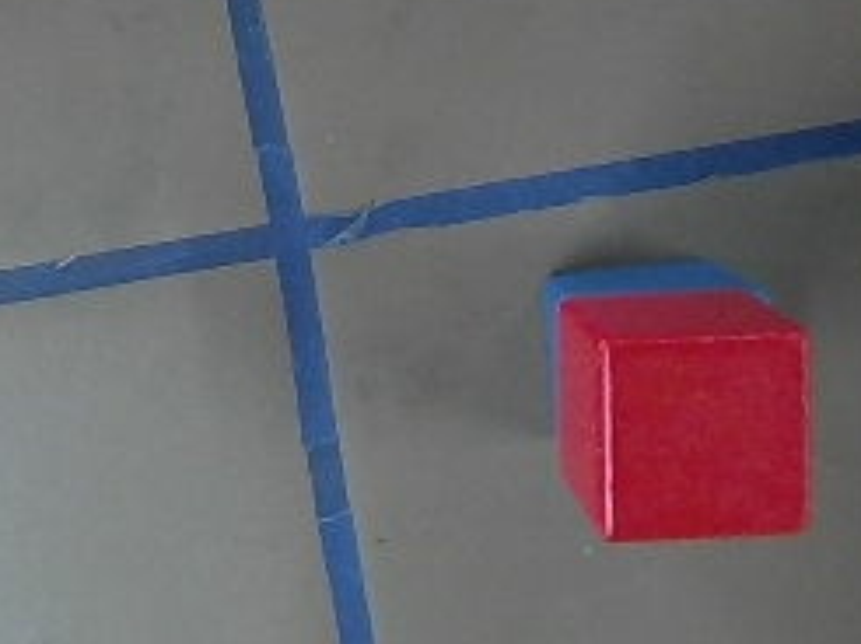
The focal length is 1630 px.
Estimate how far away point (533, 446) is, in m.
0.477
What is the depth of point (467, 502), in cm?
47.9
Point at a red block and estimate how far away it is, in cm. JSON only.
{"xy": [684, 393], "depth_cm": 37.6}
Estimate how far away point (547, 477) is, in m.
0.478
